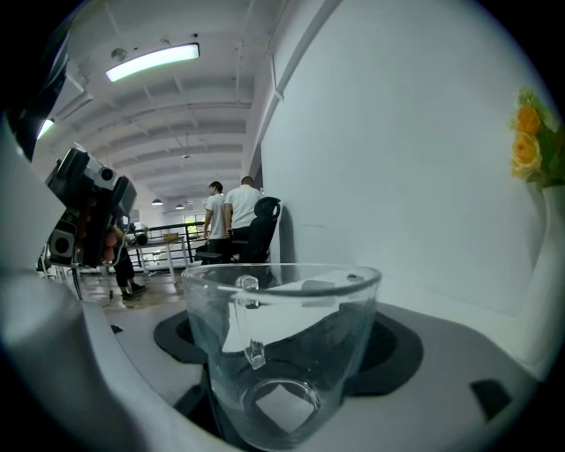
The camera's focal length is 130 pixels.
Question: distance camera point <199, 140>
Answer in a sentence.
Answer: It's 3.20 meters away.

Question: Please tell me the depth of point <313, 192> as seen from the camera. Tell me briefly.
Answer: Approximately 0.72 meters.

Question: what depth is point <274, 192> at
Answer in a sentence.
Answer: It's roughly 1.48 meters from the lens.

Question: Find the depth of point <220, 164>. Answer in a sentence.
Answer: The camera is 4.80 meters from point <220, 164>.

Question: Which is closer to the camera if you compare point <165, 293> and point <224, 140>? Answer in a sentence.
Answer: Point <165, 293> is nearer the lens.

